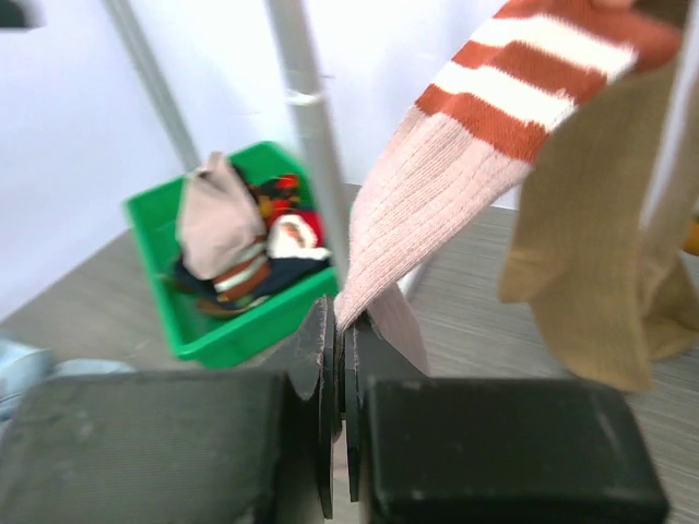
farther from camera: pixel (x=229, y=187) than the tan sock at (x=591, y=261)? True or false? true
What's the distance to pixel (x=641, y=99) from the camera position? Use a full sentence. Seen from the camera, pixel (x=641, y=99) lies at a depth of 18.6 cm.
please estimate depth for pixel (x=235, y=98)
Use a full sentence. Relative to the camera, pixel (x=235, y=98) sits at a depth of 68.7 cm.
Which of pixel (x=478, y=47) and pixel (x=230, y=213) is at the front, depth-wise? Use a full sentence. Measured from the camera, the closer of pixel (x=478, y=47) and pixel (x=230, y=213) is pixel (x=478, y=47).
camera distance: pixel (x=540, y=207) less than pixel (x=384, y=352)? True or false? false
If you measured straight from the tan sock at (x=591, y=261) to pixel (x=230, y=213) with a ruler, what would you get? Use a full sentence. The estimated distance from pixel (x=230, y=213) to the tan sock at (x=591, y=261) is 34.8 cm.
